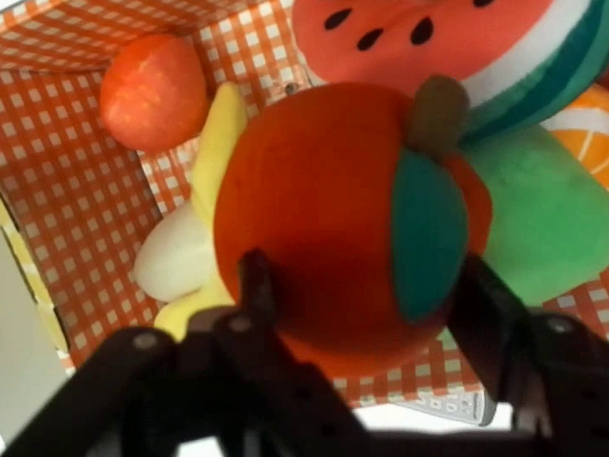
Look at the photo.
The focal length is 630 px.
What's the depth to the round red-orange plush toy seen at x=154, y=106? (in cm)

28.4

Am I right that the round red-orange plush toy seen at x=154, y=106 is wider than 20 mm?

Yes

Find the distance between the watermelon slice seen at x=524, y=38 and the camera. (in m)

0.177

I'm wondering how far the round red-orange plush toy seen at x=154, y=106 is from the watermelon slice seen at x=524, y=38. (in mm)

160

